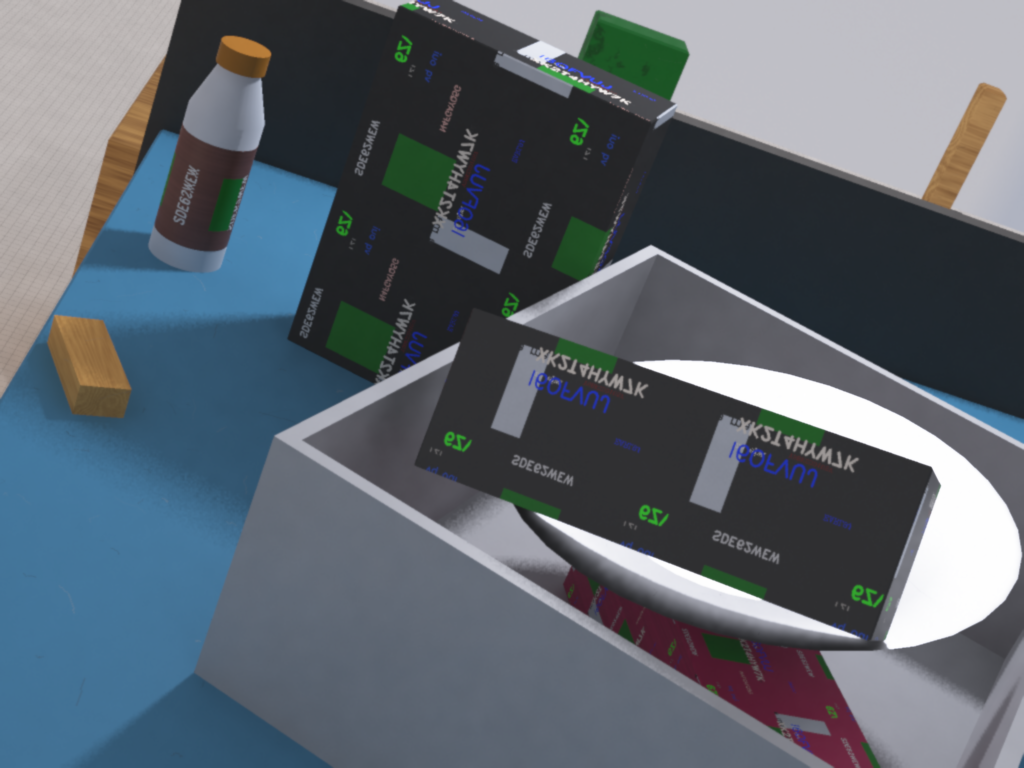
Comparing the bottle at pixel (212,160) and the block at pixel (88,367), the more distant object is the bottle.
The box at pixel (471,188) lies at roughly nine hundred eleven millimetres from the camera.
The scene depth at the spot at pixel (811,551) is six hundred thirty-four millimetres.
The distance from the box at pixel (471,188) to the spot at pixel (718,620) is three hundred twenty millimetres.
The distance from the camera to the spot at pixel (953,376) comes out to one thousand two hundred ninety-one millimetres.
